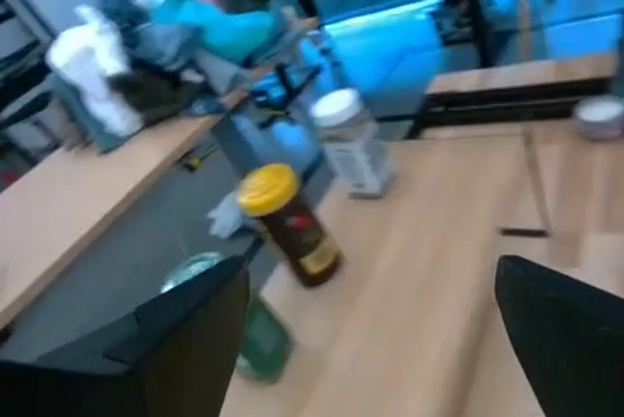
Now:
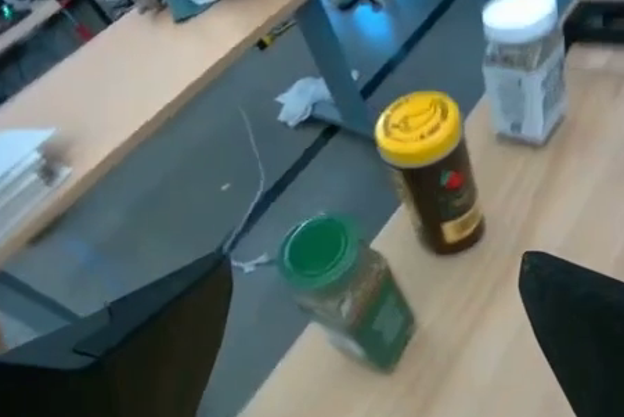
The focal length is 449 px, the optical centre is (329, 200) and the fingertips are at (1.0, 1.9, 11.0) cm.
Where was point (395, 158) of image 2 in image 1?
[252, 210]
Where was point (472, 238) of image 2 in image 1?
[330, 270]
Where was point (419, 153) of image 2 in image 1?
[267, 202]
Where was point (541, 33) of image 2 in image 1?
[352, 115]
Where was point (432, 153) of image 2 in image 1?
[276, 201]
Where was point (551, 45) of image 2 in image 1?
[363, 122]
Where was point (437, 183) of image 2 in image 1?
[284, 224]
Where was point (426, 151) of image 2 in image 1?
[272, 201]
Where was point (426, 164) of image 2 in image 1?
[273, 210]
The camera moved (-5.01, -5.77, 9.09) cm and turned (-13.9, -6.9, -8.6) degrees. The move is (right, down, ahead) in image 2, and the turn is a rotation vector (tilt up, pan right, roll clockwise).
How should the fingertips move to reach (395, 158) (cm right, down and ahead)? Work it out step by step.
In image 1: (252, 210)
Lens distortion: small
With the camera's turn undone = (252, 210) rotated by (13.9, 6.9, 8.6) degrees = (313, 92)
Disparity in x = 313 − 395 = -82 px
Pixels from centre = 313 − 329 = -16 px
Depth = (focal length × move right − pixels from centre × move ahead) / disparity = (449 × (-5.01) − (-16) × 9.09) / (-82) = (-2249.49 − (-145.44)) / (-82) = -2104.05 / (-82) = 25.7 cm
Right of the camera = (x − centre x) × depth / focal length = (395 − 329) × 25.7 / 449 = 3.8 cm
Down from the camera = (y − centre y) × depth / focal length = (158 − 200) × 25.7 / 449 = -2.4 cm
Offset = (right, down, depth) − fingertips = (3.8, -2.4, 25.7) − (1.0, 1.9, 11.0) = (2.8, -4.3, 14.7) cm
Would closing now pinch that exact spot? no
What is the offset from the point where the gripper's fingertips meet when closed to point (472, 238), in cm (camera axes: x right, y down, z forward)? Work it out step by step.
In image 1: (330, 270)
Lens distortion: small
With the camera's turn undone = (330, 270) rotated by (13.9, 6.9, 8.6) degrees = (382, 164)
Disparity in x = 382 − 472 = -90 px
Pixels from centre = 382 − 329 = 53 px
Depth = (focal length × move right − pixels from centre × move ahead) / disparity = (449 × (-5.01) − 53 × 9.09) / (-90) = (-2249.49 − 481.77) / (-90) = -2731.26 / (-90) = 30.3 cm
Right of the camera = (x − centre x) × depth / focal length = (472 − 329) × 30.3 / 449 = 9.7 cm
Down from the camera = (y − centre y) × depth / focal length = (238 − 200) × 30.3 / 449 = 2.6 cm
Offset = (right, down, depth) − fingertips = (9.7, 2.6, 30.3) − (1.0, 1.9, 11.0) = (8.7, 0.7, 19.3) cm
Would closing now pinch that exact spot? no
